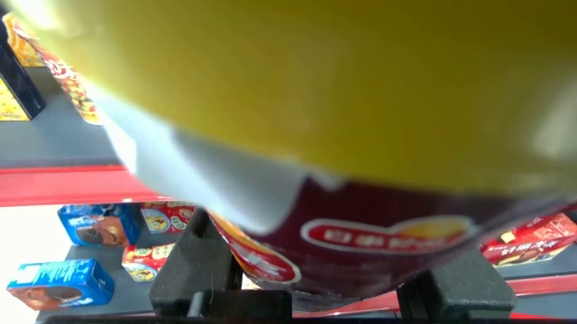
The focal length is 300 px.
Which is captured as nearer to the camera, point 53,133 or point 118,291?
point 53,133

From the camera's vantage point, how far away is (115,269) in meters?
0.606

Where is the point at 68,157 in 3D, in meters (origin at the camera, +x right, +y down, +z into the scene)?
(-0.224, -0.010, 0.301)

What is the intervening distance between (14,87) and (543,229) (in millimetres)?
955

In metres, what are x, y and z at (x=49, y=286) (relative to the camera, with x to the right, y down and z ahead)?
(-0.394, 0.192, 0.486)

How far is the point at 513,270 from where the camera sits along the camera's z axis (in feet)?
2.416

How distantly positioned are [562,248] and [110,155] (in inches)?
37.20

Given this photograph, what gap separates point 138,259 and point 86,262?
82 millimetres

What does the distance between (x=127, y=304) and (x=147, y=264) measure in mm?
86

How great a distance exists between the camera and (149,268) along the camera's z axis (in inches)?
22.58

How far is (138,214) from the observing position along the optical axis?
2.135 ft

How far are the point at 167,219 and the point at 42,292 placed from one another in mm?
231

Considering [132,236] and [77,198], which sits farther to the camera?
[132,236]

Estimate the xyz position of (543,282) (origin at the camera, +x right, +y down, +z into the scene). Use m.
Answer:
(0.601, 0.274, 0.733)

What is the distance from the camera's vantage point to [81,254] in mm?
621

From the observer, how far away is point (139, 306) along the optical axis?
56.7 centimetres

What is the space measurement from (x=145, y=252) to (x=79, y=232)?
0.582 feet

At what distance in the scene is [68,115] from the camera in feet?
1.138

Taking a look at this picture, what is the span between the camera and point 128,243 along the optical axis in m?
0.634

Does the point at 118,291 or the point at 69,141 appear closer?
the point at 69,141

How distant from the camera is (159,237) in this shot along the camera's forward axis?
0.671 meters
